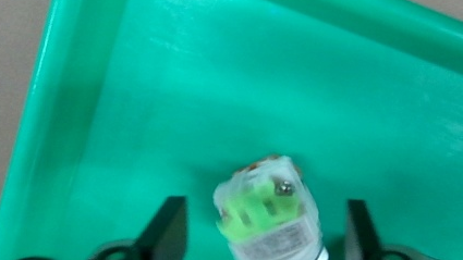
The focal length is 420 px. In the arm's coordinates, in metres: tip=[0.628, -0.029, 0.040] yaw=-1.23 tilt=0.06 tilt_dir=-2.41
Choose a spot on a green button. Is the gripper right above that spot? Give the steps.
Green button: at (271, 225)
Spot straight below the gripper: (266, 218)
Offset right in the picture ≈ 0.002 m
Offset up in the picture ≈ -0.003 m
Picture right, in the arm's axes = (cos(yaw), sin(yaw)) = (cos(-1.23), sin(-1.23)) = (0.334, -0.942)
Picture up, in the arm's axes = (-sin(yaw), cos(yaw)) = (0.942, 0.334)
Move = offset right × picture right + offset up × picture up = 0.002 × (0.334, -0.942) + (-0.003) × (0.942, 0.334) = (-0.002, -0.003) m
Target = tip + move = (0.628, -0.029) + (-0.002, -0.003) = (0.626, -0.032) m
Distance to move = √((-0.002)² + (-0.003)²) = 0.004 m
Lined up (within 0.02 m)? 0.004 < 0.02, so yes
